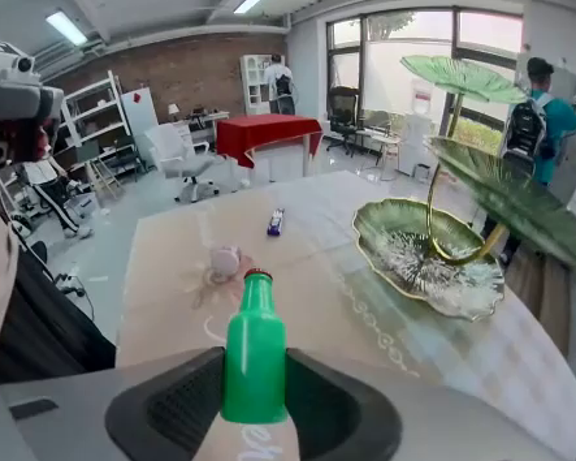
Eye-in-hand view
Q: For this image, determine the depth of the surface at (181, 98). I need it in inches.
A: 135.8 in
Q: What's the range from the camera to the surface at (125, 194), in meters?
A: 2.420 m
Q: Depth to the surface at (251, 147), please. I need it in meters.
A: 1.336 m
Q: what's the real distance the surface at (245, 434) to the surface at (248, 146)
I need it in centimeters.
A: 144.8 cm
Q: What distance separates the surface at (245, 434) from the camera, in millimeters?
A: 118 mm
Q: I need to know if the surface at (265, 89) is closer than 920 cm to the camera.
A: Yes
